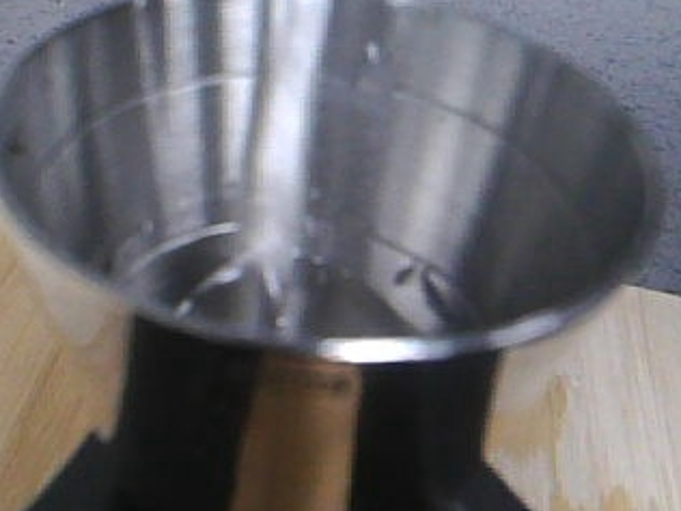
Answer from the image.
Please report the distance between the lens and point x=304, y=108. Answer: 9.5 cm
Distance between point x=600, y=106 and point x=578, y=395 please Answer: 18.9 cm
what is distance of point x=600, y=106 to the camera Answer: 8.3 cm
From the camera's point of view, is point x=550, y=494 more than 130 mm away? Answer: Yes
